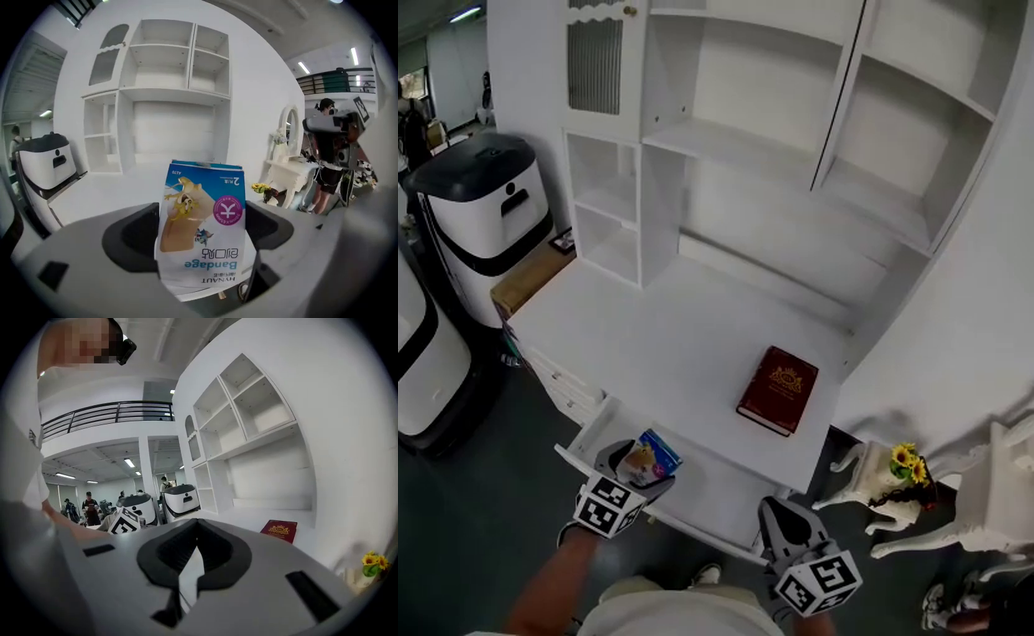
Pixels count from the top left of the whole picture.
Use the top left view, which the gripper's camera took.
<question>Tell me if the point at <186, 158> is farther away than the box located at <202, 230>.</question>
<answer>Yep.</answer>
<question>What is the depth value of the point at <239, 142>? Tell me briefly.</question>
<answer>Looking through the camera, the point at <239, 142> is about 36.4 inches away.</answer>
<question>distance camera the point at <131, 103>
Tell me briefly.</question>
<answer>The point at <131, 103> appears at a camera distance of 21.1 inches.</answer>
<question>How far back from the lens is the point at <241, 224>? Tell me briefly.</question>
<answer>The point at <241, 224> is at a depth of 3.1 inches.</answer>
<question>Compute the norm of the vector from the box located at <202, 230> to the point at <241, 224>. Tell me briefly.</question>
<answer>Going straight from the box located at <202, 230> to the point at <241, 224> covers 1.6 inches.</answer>
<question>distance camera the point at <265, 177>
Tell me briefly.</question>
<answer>From the viewpoint of this photo, the point at <265, 177> is 46.5 inches away.</answer>
